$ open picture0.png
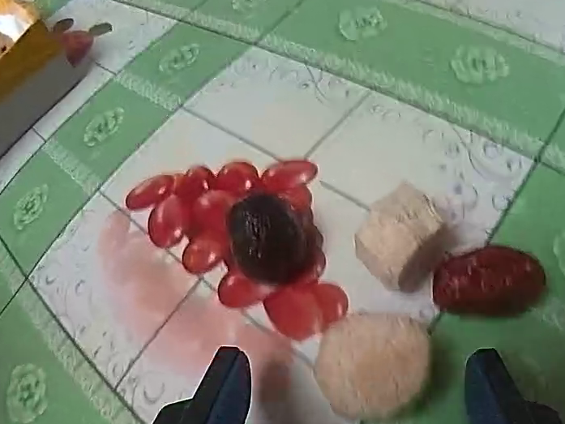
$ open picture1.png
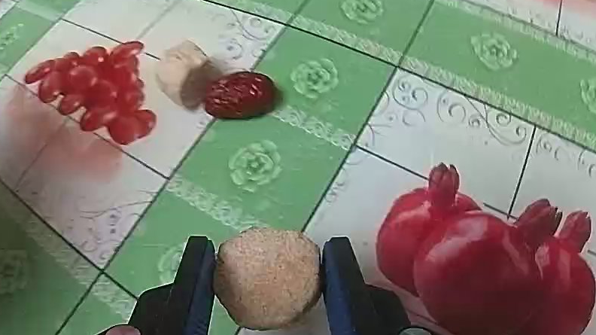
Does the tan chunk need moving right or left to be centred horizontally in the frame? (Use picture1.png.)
right
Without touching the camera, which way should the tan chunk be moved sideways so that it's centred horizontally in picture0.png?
left
